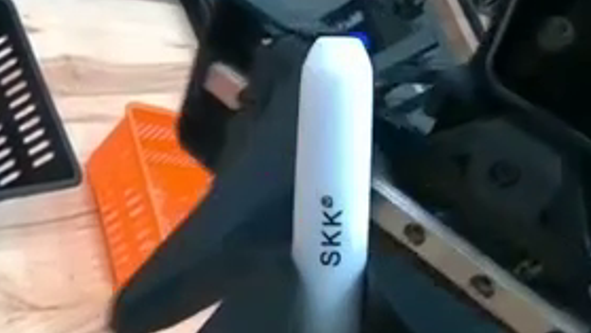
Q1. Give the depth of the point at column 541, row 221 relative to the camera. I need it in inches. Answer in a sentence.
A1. Relative to the camera, the point at column 541, row 221 sits at a depth of 6.4 inches.

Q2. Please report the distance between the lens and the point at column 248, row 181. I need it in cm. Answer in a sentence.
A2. The point at column 248, row 181 lies at roughly 14.3 centimetres from the camera.

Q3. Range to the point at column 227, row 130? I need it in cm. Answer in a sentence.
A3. From the viewpoint of this photo, the point at column 227, row 130 is 19.6 centimetres away.

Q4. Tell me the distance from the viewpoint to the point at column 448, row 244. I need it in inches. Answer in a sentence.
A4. In this image, the depth of the point at column 448, row 244 is roughly 6.4 inches.

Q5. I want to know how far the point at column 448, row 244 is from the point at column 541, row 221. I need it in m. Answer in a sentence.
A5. Measured in 3D, the distance from the point at column 448, row 244 to the point at column 541, row 221 is 0.022 metres.

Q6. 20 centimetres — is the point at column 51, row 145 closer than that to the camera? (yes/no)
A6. no

